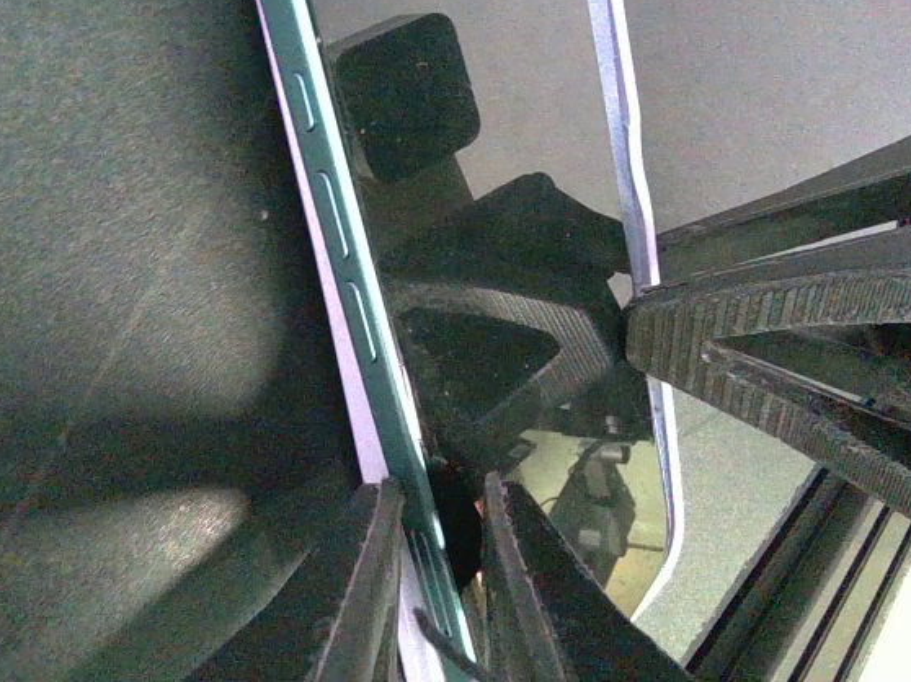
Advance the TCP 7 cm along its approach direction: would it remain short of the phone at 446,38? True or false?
False.
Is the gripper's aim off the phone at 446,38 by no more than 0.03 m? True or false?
False.
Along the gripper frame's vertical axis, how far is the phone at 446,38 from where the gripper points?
Up 6.3 cm.
